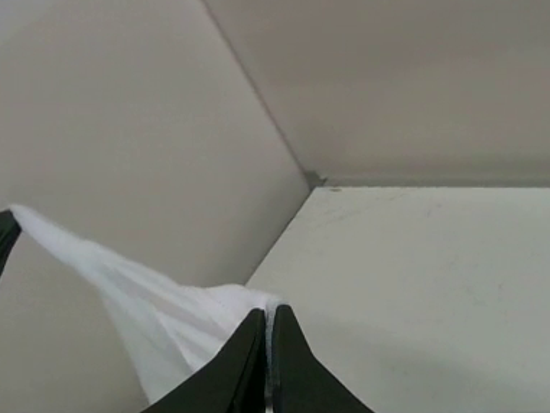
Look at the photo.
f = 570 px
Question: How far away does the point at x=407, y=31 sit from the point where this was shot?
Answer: About 82.7 centimetres.

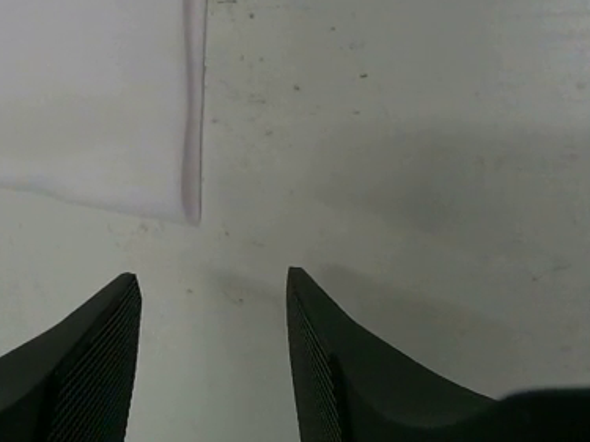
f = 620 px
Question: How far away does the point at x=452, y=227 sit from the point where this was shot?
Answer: About 15.2 centimetres.

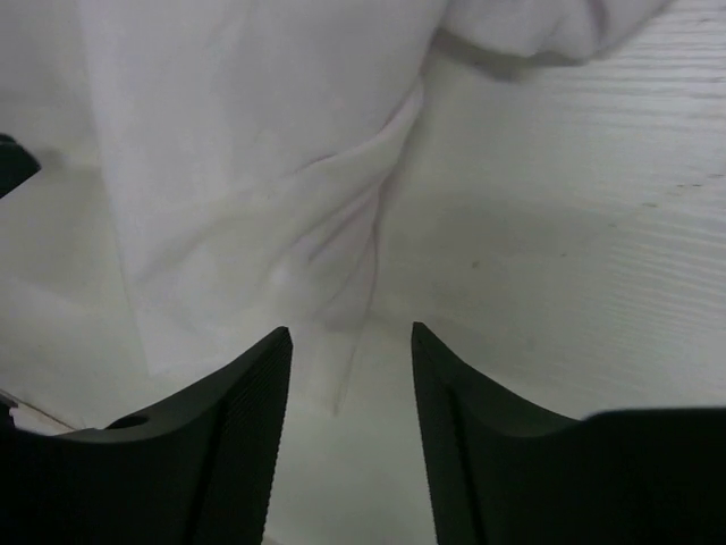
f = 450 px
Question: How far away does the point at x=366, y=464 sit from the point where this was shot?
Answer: About 20.4 centimetres.

